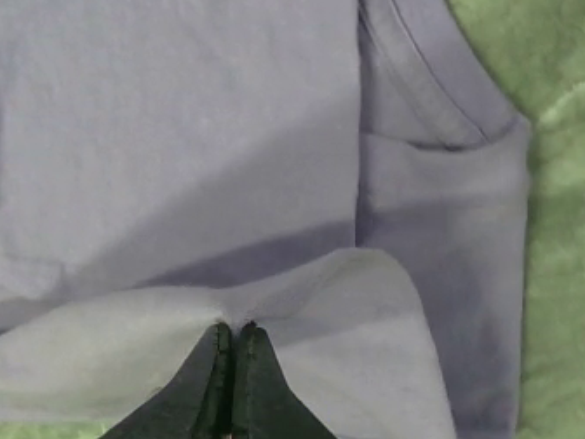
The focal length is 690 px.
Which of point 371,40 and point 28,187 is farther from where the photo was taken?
point 28,187

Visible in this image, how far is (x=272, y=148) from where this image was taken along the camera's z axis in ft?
0.847

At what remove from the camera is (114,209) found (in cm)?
28.7

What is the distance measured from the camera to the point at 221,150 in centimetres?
26.5

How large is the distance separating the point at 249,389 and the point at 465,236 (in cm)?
15.6

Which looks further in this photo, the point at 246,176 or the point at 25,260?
the point at 25,260

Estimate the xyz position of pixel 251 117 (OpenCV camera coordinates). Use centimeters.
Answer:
(-1.6, -3.8, 25.8)

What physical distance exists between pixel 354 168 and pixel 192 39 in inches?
3.05

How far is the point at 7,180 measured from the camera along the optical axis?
30.1cm

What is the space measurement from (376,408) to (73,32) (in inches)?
7.38

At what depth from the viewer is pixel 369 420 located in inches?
10.04

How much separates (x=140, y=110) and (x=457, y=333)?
0.149 metres

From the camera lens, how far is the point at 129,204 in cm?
28.4

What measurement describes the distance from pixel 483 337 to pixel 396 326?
0.039 meters

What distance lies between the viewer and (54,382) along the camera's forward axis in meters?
0.284

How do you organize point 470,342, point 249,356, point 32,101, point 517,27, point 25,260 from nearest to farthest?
point 249,356, point 517,27, point 470,342, point 32,101, point 25,260

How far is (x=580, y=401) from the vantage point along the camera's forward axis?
0.801 ft

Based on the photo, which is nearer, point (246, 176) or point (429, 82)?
point (429, 82)

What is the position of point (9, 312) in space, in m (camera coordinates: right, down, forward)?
(-0.135, 0.044, 0.318)

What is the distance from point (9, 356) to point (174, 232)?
9.5 cm

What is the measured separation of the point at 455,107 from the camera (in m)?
0.233

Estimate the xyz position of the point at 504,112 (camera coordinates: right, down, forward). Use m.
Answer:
(0.069, -0.035, 0.229)

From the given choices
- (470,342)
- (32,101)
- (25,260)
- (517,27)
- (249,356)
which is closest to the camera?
(249,356)
